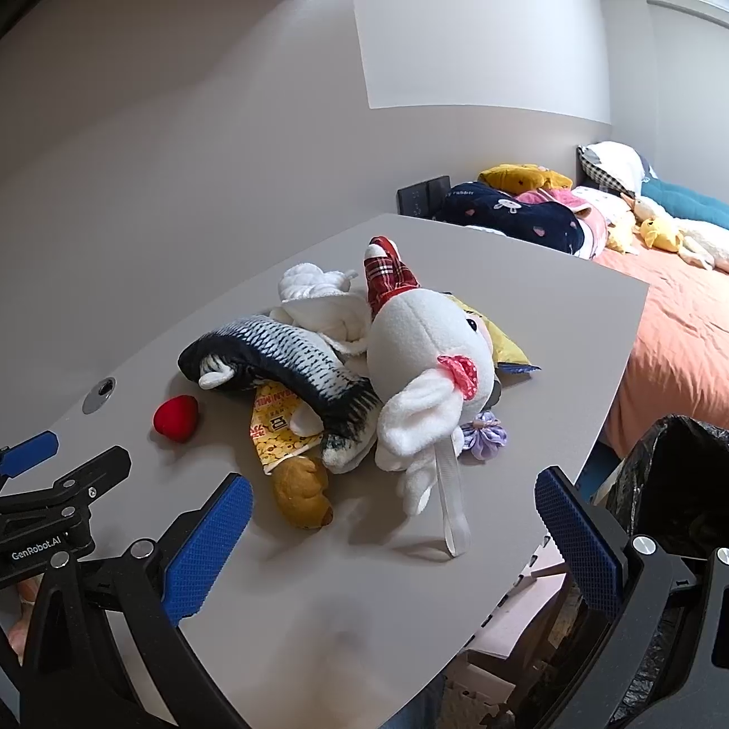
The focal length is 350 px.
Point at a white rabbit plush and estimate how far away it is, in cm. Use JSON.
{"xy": [427, 347], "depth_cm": 16.8}
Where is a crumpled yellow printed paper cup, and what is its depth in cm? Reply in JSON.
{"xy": [275, 431], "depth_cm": 23.2}
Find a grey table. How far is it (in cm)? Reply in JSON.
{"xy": [337, 589], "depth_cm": 17.0}
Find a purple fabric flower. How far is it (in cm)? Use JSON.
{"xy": [483, 434], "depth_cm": 22.0}
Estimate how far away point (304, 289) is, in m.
0.34
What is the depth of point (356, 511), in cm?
20.8
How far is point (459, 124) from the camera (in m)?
0.66
